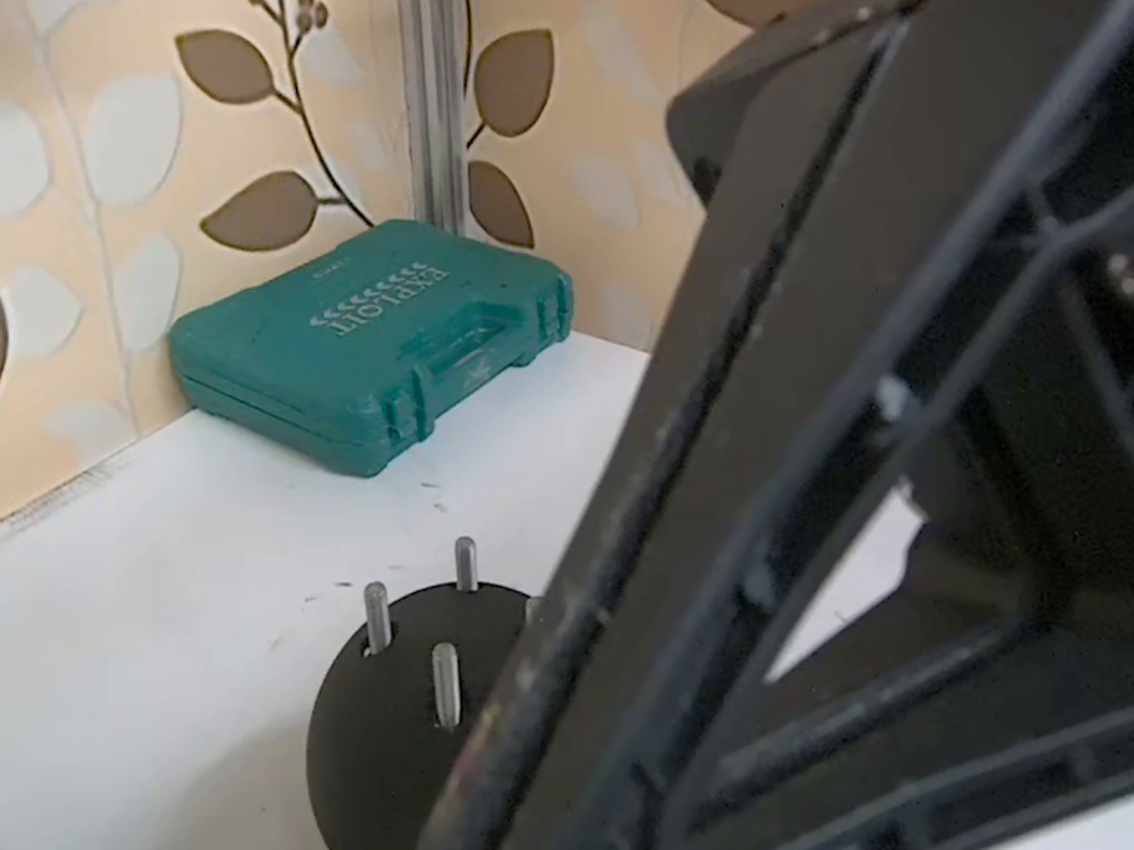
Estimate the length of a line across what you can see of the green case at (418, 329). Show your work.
Actual span ≈ 26.2 cm
Edges: (227, 418), (555, 267)
Span in the image = √((555 - 227)² + (418 - 267)²) = 361 px
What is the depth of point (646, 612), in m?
0.08
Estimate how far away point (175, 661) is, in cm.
50.3
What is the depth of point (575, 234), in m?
0.85
